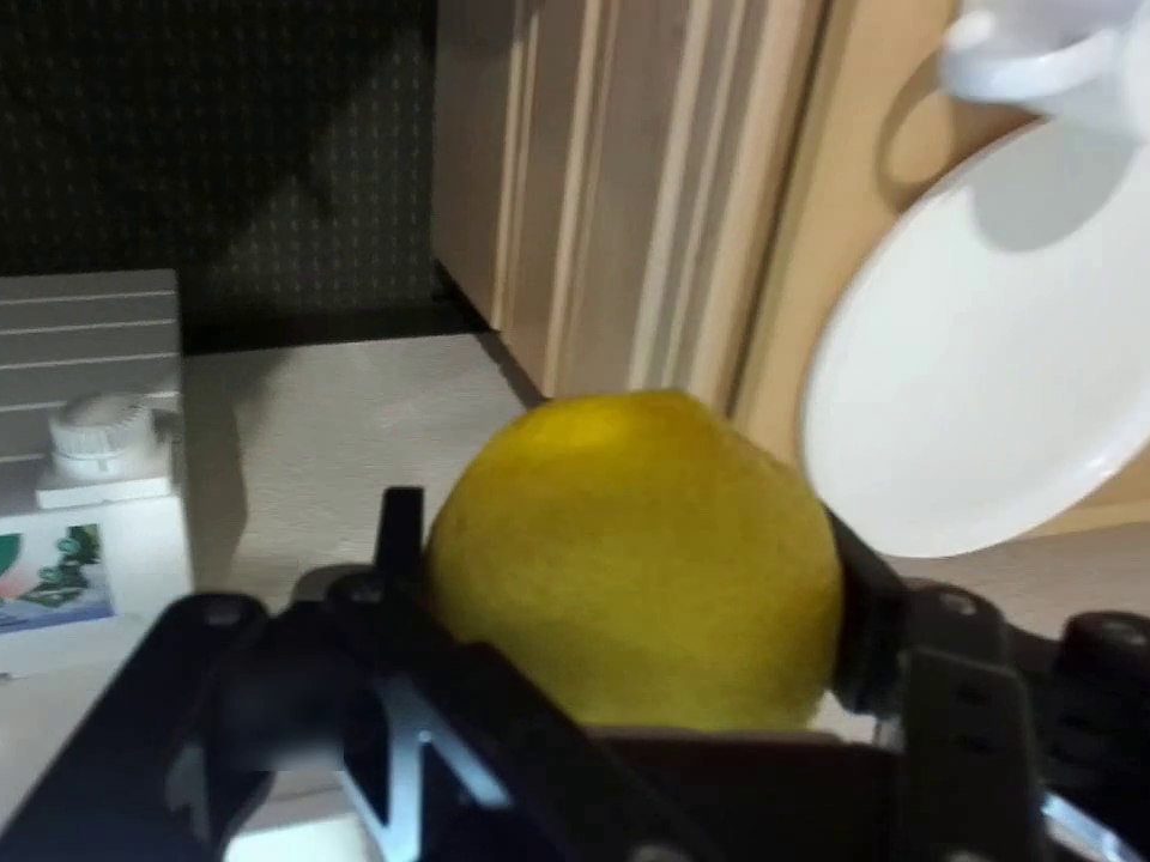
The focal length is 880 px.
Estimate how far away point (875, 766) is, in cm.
9.3
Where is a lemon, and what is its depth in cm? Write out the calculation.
Pixel: (629, 576)
Edges: (428, 561), (839, 561)
Size in pixels = 839 - 428 = 411 px
Actual size ~ 6.3 cm
Distance = focal length * actual size / size in pixels = 880 * 6.3 / 411 = 13.5 cm
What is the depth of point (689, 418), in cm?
14.3
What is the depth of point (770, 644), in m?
0.124
